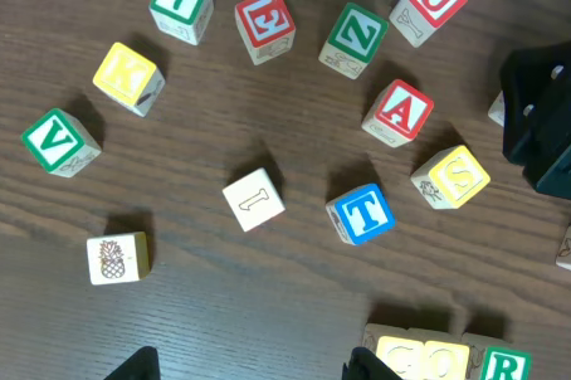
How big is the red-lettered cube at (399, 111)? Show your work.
Physical size ≈ 3.7 cm
Endpoints: (382, 140), (414, 89)
Apparent size = √((414 - 382)² + (140 - 89)²) = 60 px
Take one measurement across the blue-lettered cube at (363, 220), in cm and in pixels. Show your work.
Physical size ≈ 3.2 cm
Endpoints: (349, 192), (372, 238)
Apparent size = √((372 - 349)² + (238 - 192)²) = 51 px
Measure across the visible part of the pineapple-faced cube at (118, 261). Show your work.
Physical size ≈ 2.9 cm
Endpoints: (116, 236), (121, 282)
Apparent size = √((121 - 116)² + (282 - 236)²) = 46 px
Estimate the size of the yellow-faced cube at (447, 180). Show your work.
Physical size ≈ 3.8 cm
Endpoints: (426, 198), (474, 160)
Apparent size = √((474 - 426)² + (198 - 160)²) = 61 px
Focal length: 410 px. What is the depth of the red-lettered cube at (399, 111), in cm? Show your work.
Depth = focal length · physical size / apparent size = 410 · 3.7 / 60 = 25.3 cm
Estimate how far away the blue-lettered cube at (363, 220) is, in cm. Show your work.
Depth = focal length · physical size / apparent size = 410 · 3.2 / 51 = 25.7 cm
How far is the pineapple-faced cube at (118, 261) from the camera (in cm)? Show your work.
Depth = focal length · physical size / apparent size = 410 · 2.9 / 46 = 25.8 cm
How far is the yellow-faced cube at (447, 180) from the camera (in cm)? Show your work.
Depth = focal length · physical size / apparent size = 410 · 3.8 / 61 = 25.5 cm
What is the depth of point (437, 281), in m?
0.289
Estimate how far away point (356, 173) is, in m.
0.286
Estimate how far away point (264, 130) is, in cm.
28.4
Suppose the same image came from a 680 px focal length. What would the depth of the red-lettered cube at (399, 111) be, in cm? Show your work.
Depth = focal length · physical size / apparent size = 680 · 3.7 / 60 = 41.9 cm
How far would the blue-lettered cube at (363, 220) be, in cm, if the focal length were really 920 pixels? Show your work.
Depth = focal length · physical size / apparent size = 920 · 3.2 / 51 = 57.7 cm
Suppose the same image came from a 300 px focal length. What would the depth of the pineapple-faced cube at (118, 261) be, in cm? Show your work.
Depth = focal length · physical size / apparent size = 300 · 2.9 / 46 = 18.9 cm
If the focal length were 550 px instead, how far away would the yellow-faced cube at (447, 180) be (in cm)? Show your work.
Depth = focal length · physical size / apparent size = 550 · 3.8 / 61 = 34.3 cm
